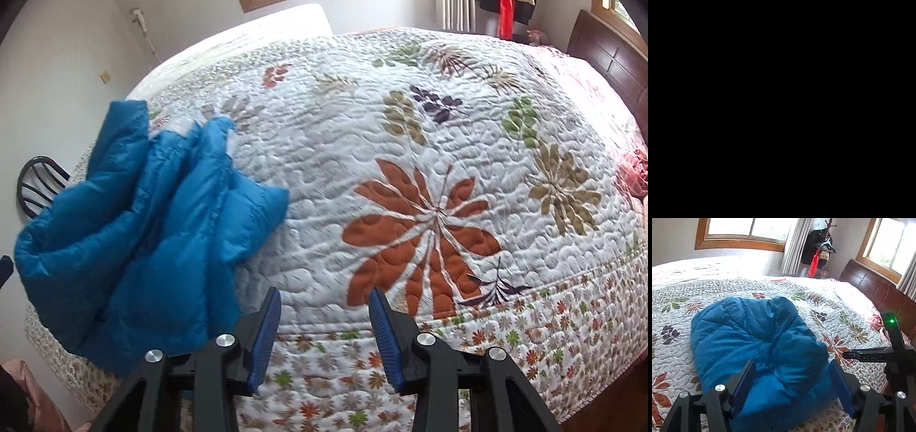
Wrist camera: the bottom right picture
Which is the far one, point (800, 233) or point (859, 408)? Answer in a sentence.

In this photo, of point (800, 233) and point (859, 408), the more distant one is point (800, 233).

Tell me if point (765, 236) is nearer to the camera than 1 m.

No

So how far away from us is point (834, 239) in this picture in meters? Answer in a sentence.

The estimated depth of point (834, 239) from the camera is 2.09 m.

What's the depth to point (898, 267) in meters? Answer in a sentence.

Point (898, 267) sits 1.47 m from the camera.

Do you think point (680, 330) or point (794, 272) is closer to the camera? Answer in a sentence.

Weighing point (680, 330) against point (794, 272) for camera distance, the nearer is point (680, 330).

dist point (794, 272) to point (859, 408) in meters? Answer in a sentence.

The direct distance between point (794, 272) and point (859, 408) works out to 2.25 m.

